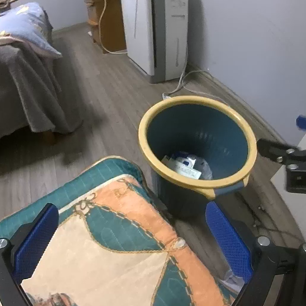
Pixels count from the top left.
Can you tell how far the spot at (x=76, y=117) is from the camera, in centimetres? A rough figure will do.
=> 81 cm
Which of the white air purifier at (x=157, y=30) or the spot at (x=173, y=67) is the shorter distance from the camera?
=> The white air purifier at (x=157, y=30)
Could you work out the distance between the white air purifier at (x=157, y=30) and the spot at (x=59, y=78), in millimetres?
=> 765 mm
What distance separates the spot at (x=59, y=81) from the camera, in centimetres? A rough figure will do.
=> 106 cm
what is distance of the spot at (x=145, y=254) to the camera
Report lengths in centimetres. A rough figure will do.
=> 25 cm
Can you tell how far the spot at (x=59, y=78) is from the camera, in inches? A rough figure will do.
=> 43 in
